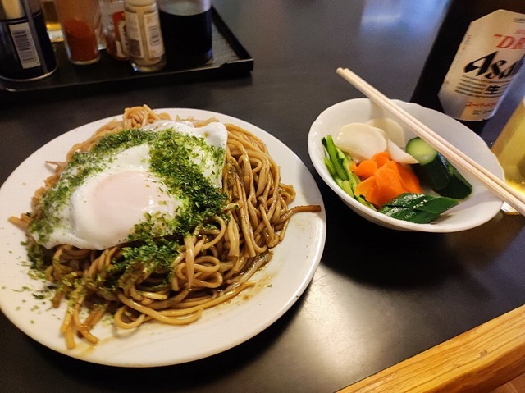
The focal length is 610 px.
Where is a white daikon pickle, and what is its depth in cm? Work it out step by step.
Position in the image: (360, 140)
Edges: (335, 138), (385, 143)
Apparent span = √((385 - 335)² + (143 - 138)²) = 50 px
Actual span ≈ 4.1 cm
Depth = focal length · actual span / apparent span = 610 · 4.1 / 50 = 50.0 cm
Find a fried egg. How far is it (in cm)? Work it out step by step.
Position in the image: (133, 185)
Edges: (29, 232), (226, 139)
Apparent span = √((226 - 29)² + (232 - 139)²) = 218 px
Actual span ≈ 15.2 cm
Depth = focal length · actual span / apparent span = 610 · 15.2 / 218 = 42.5 cm
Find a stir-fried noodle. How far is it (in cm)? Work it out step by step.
Position in the image: (194, 256)
Edges: (54, 305), (290, 187)
Apparent span = √((290 - 54)² + (305 - 187)²) = 264 px
Actual span ≈ 18.3 cm
Depth = focal length · actual span / apparent span = 610 · 18.3 / 264 = 42.3 cm
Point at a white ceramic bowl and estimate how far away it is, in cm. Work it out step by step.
Position in the image: (439, 125)
Edges: (314, 121), (501, 202)
Apparent span = √((501 - 314)² + (202 - 121)²) = 204 px
Actual span ≈ 16.1 cm
Depth = focal length · actual span / apparent span = 610 · 16.1 / 204 = 48.1 cm
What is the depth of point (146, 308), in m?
0.40
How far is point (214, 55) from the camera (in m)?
0.65
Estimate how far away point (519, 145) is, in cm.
49.7
